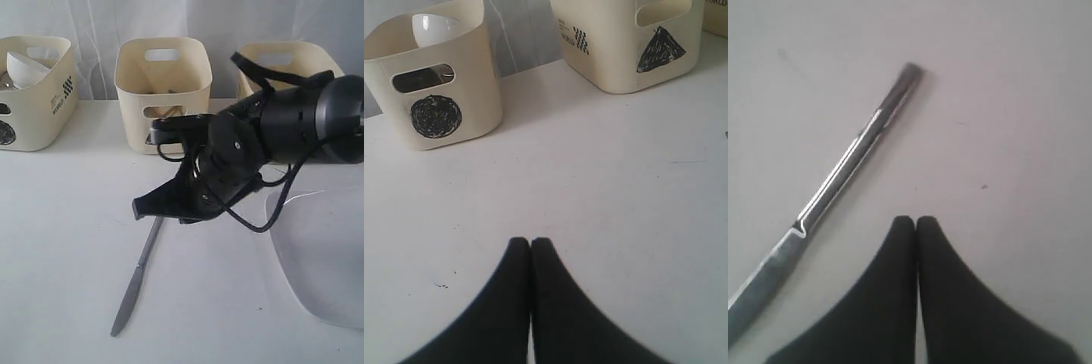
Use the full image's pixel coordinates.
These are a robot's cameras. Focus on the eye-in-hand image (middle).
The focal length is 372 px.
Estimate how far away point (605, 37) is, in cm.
48.2
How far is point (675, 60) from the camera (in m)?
0.511
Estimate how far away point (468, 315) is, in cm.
7.5
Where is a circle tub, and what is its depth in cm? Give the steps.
Pixel: (427, 83)
Edges: (372, 94), (493, 61)
Apparent size = √((493 − 372)² + (94 − 61)²) = 125 px
Actual size ≈ 15.8 cm
Distance from the camera = focal length × actual size ÷ apparent size = 372 × 15.8 ÷ 125 = 47.0 cm
